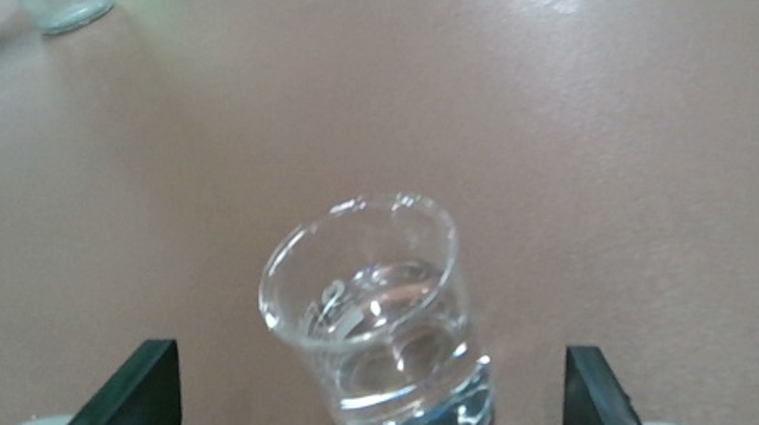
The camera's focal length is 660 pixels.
### Tell me whether the hand should shift up or down, as the wrist camera sees it, to point at the cup at 361,289. Format: JSON
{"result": "up"}

### Given the gripper's current pointing direction, how far ahead of the fingertips is the cup at 361,289, in centimetres? Roughly is fine. Format: JSON
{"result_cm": 2}

